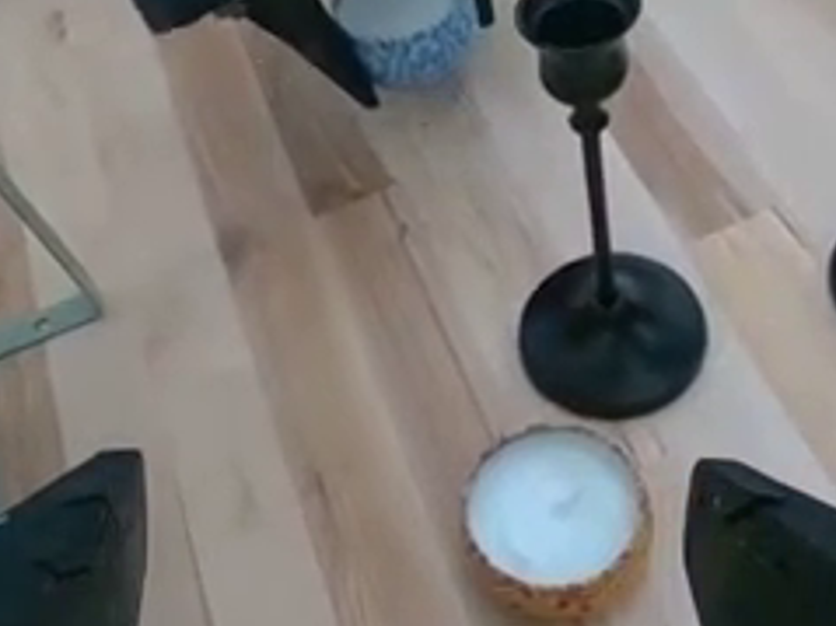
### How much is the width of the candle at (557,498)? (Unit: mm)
57 mm

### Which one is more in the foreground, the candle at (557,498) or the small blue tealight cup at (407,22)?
the candle

